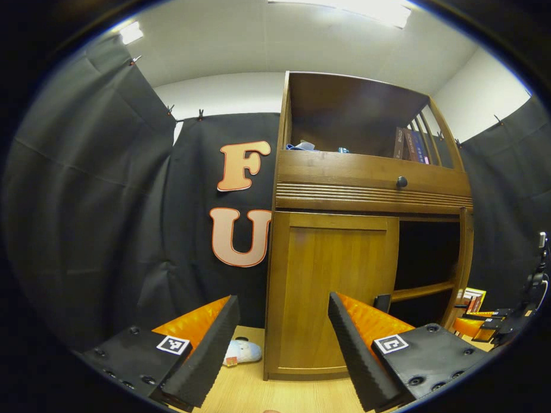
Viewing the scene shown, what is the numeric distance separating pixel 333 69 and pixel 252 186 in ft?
6.796

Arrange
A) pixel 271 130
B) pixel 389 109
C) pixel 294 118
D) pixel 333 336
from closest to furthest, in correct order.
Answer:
pixel 333 336 < pixel 389 109 < pixel 294 118 < pixel 271 130

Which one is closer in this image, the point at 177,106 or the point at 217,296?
the point at 217,296

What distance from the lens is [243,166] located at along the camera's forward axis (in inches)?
35.60

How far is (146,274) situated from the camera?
658 millimetres

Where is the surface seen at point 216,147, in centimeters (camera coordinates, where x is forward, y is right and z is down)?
(95.6, -32.2, -36.5)

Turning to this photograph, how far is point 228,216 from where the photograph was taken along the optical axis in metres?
0.853

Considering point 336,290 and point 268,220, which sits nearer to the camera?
point 336,290

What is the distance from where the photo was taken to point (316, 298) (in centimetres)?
33.4

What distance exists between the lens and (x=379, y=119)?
67.5 cm

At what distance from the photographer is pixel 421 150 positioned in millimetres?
548

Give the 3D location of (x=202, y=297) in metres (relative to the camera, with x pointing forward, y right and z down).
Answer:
(0.836, -0.388, 0.536)

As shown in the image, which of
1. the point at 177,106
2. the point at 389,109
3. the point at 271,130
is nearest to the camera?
the point at 389,109

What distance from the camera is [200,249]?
0.860 metres

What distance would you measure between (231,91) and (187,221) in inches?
70.68

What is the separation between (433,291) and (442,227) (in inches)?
9.72

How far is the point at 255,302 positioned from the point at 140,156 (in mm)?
965

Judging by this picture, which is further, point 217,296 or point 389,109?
point 217,296

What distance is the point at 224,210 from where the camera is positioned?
856 mm

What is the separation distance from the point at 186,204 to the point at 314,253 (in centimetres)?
75.8

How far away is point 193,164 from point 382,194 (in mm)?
911

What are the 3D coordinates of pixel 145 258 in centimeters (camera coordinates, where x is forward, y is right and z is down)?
(67.5, -58.4, 25.7)

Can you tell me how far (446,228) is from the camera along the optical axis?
41.0cm
